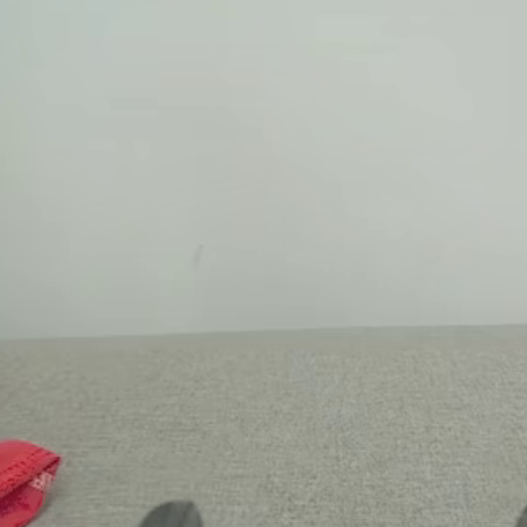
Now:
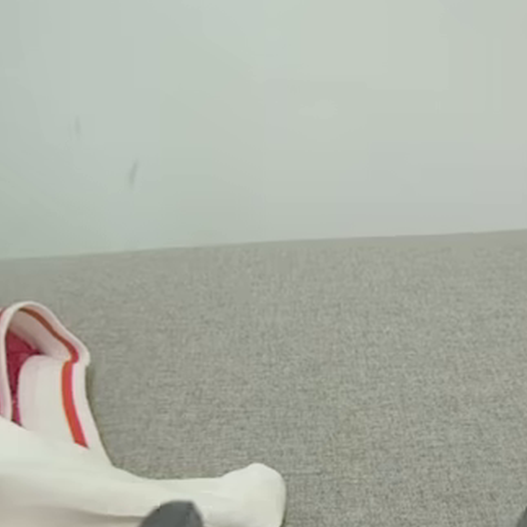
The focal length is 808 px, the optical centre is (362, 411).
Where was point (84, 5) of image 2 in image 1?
[160, 100]
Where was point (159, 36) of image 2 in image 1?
[229, 130]
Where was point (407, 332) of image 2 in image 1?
[468, 428]
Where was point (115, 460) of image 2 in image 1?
out of view
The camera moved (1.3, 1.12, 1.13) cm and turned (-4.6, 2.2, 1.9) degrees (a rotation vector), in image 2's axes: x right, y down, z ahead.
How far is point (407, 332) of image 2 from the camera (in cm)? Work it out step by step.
Same point in image 1: (468, 428)
Lens distortion: small
Without the rotation = (468, 428) rotated by (4.6, -2.2, -1.9) degrees = (436, 360)
Disparity in x = 436 - 407 = 29 px
Pixels from centre = 436 - 362 = 74 px
Depth = (focal length · move right - pixels from centre · move ahead) / disparity = (808 · 1.3 - 74 · 1.13) / 29 = (1050.4 - 83.62) / 29 = 966.78 / 29 = 33.3 cm
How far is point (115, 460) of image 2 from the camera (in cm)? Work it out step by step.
Same point in image 1: out of view, so can't triangulate
Depth by eye ≈ 25.2 cm
